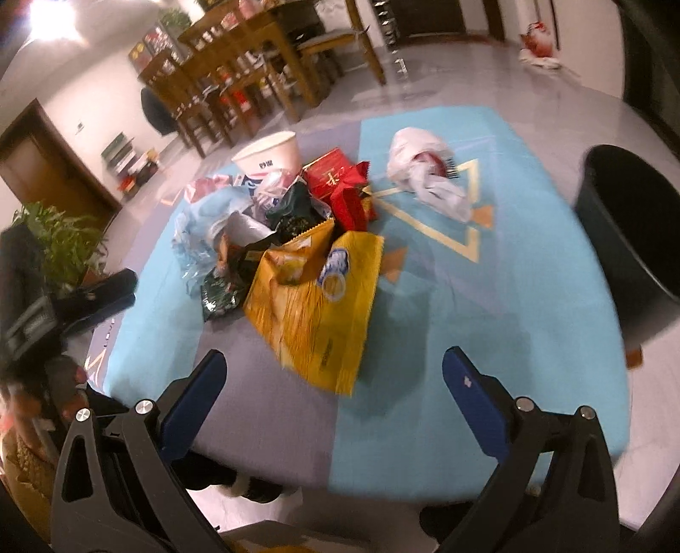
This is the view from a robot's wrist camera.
At which pixel can you see a yellow snack bag, and how far away, in inches? -> column 316, row 302, 5.9 inches
Tell me the distance from the camera to the spot at column 335, row 337. -> 5.9 inches
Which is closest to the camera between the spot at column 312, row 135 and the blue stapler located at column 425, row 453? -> I can't see the blue stapler here.
Can you see a desk? (Y/N) -> Y
